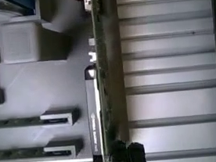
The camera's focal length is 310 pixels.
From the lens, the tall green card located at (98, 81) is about 10.7 inches away.
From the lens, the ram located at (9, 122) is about 13.9 inches away.
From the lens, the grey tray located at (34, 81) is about 13.8 inches away.
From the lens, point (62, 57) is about 12.2 inches away.
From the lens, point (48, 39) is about 9.5 inches away.
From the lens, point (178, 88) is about 13.8 inches away.
